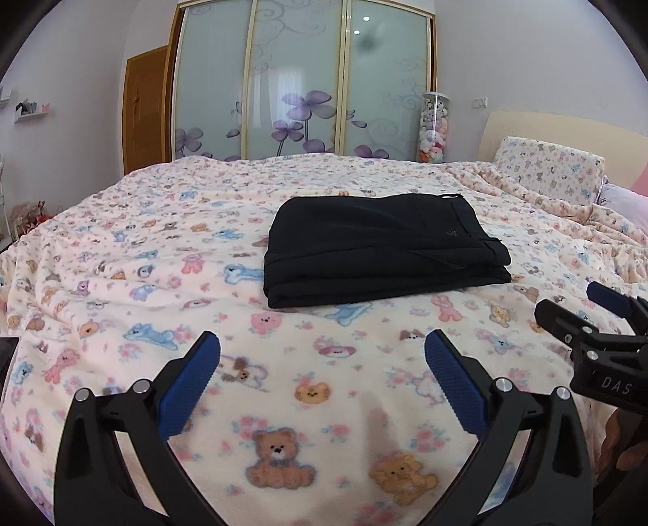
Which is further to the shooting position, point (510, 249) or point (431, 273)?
point (510, 249)

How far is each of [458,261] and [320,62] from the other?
2.322m

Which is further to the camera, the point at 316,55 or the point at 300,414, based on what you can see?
the point at 316,55

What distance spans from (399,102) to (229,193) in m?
2.184

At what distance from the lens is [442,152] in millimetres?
1923

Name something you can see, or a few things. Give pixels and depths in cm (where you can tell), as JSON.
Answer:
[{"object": "black pants", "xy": [381, 247], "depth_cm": 25.4}, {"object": "matching pillow", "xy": [551, 170]}, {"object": "teddy-bear print blanket", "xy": [161, 283], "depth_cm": 23.8}]

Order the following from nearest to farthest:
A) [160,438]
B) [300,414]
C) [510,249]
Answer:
[160,438]
[300,414]
[510,249]

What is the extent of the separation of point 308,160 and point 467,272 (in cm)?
107.1

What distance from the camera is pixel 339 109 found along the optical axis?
194.6cm

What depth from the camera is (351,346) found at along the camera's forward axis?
183 millimetres

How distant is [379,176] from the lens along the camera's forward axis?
0.927 m

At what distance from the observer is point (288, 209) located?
13.96 inches

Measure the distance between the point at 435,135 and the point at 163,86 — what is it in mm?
2568

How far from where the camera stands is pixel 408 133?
209.9 cm

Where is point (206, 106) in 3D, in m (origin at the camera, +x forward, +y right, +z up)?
(1.771, -1.078, 1.454)

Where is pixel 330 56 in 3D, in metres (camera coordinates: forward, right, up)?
(1.676, 0.065, 1.874)

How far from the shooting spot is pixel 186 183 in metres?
0.678

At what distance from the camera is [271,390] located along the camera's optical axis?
14.3cm
